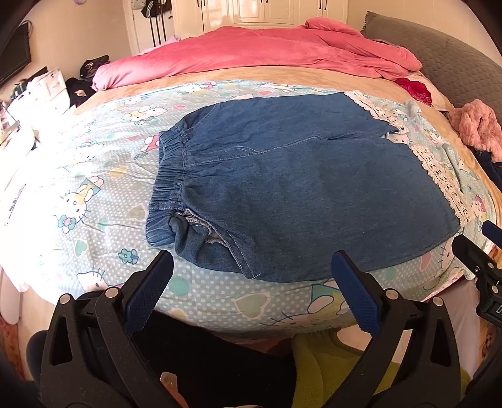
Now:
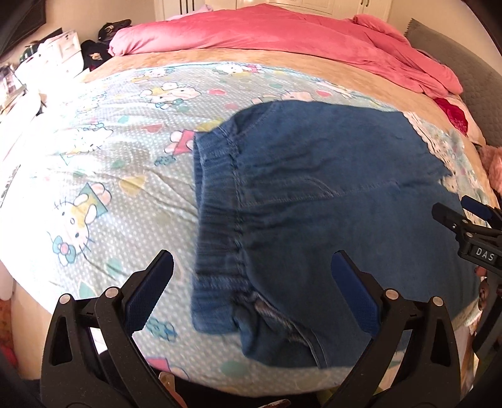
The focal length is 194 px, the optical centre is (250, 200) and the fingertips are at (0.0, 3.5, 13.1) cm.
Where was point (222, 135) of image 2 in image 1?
[176, 131]
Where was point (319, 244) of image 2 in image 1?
[241, 183]
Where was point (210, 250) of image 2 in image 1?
[161, 190]
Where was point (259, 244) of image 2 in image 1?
[194, 185]
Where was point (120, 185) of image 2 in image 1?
[110, 174]
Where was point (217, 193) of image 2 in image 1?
[169, 161]
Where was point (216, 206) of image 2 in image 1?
[167, 167]
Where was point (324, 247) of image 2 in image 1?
[245, 184]
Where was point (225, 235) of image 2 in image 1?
[171, 181]
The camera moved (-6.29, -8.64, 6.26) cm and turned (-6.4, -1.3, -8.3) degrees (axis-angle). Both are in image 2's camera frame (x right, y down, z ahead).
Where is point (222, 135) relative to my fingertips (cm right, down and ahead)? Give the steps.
In image 1: (176, 131)
Lens distortion: too large to triangulate
Estimated depth ≈ 21.1 cm
Right of the camera ≈ -3.2 cm
Down from the camera ≈ -7.3 cm
Offset = (right, down, depth) - fingertips = (-3.2, -7.3, 21.1) - (0.0, 3.5, 13.1) = (-3.2, -10.8, 8.0) cm
Would the fingertips close on that exact spot? no
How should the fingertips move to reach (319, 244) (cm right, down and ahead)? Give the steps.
In image 1: (241, 183)
Lens distortion: small
With the camera's turn undone = (241, 183) rotated by (6.4, 1.3, 8.3) degrees = (249, 160)
Disparity in y = 160 - 244 = -84 px
Pixels from centre = 160 - 200 = -40 px
Depth = (focal length * move down - pixels from centre * move ahead) / disparity = (194 * (-8.64) - (-40) * 6.26) / (-84) = (-1676.16 - (-250.4)) / (-84) = -1425.76 / (-84) = 17.0 cm
Right of the camera ≈ 6.5 cm
Down from the camera ≈ 4.2 cm
Offset = (right, down, depth) - fingertips = (6.5, 4.2, 17.0) - (0.0, 3.5, 13.1) = (6.5, 0.7, 3.9) cm
Would the fingertips close on that exact spot? no
